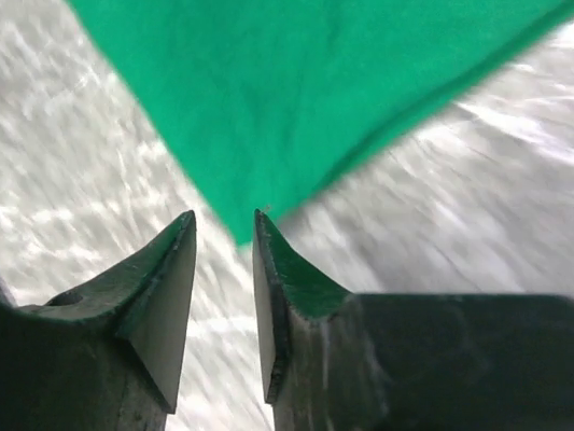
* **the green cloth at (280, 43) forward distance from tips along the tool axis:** 8 cm
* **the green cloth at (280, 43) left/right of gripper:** Right
